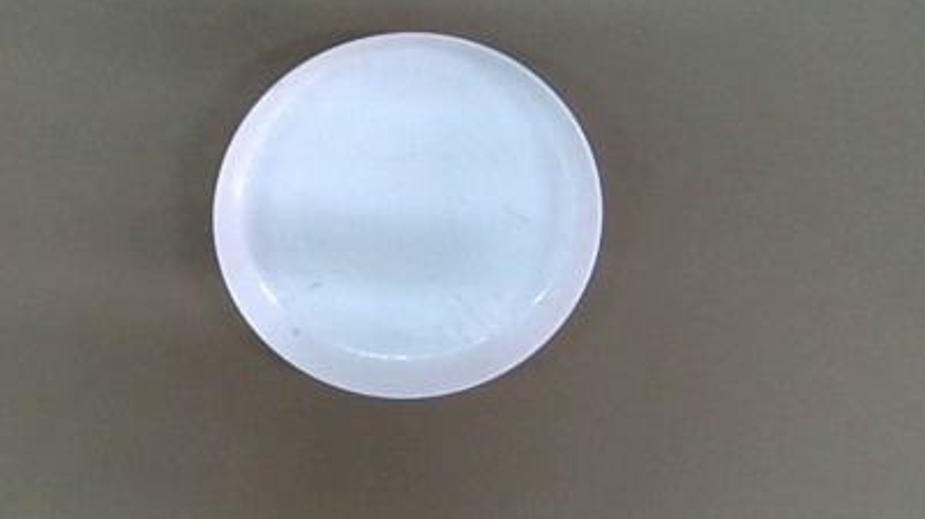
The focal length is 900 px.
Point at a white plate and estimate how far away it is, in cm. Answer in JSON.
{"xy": [409, 199], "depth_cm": 43.0}
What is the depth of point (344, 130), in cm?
41.7
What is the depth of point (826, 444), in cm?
48.6
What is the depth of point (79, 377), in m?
0.474
